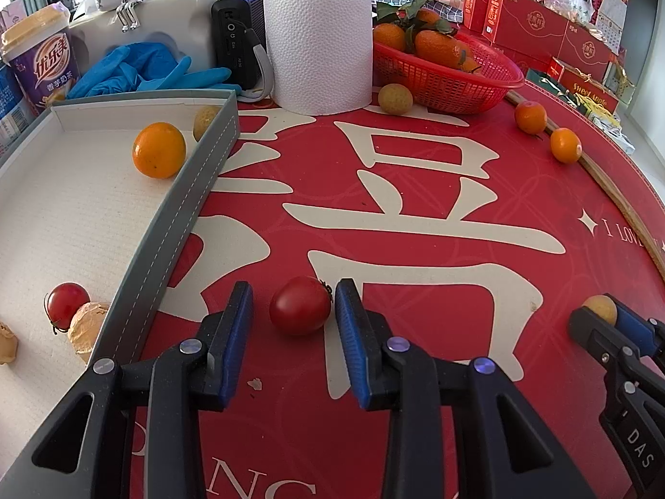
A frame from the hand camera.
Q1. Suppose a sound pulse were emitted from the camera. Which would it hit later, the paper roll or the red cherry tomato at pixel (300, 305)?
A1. the paper roll

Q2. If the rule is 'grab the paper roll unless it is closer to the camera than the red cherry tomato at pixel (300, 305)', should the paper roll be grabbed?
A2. yes

